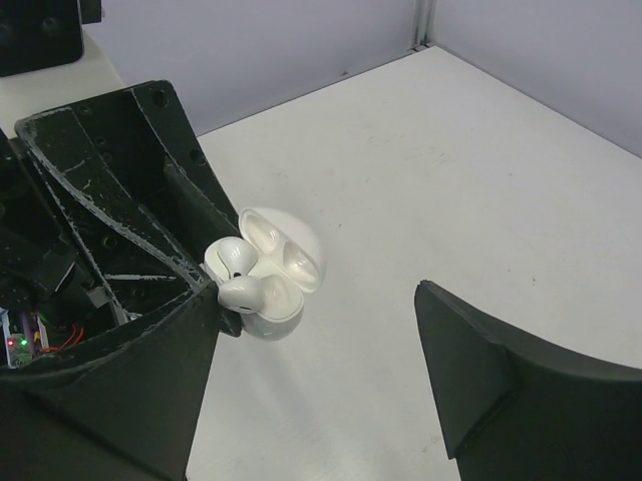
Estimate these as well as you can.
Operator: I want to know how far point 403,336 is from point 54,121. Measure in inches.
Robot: roughly 13.8 in
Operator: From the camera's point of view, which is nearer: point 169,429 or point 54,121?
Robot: point 169,429
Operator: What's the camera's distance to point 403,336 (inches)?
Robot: roughly 16.2 in
